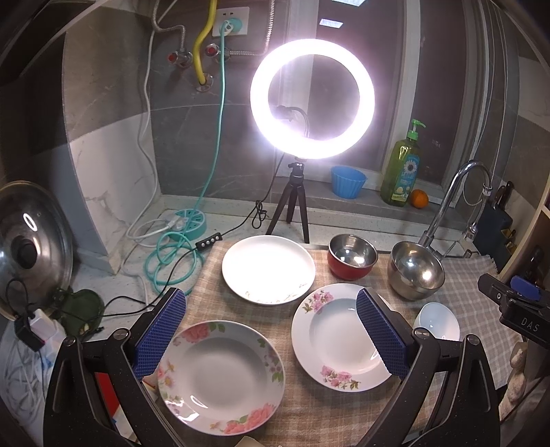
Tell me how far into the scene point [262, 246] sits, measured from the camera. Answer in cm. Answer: Around 43.6 cm.
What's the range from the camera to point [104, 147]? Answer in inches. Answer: Around 12.3 in.
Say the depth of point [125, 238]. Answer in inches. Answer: Around 16.7 in.
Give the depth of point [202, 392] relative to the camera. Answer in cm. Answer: Around 21.6 cm.
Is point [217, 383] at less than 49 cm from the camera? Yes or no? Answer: Yes.
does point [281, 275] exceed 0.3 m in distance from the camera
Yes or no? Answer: Yes.
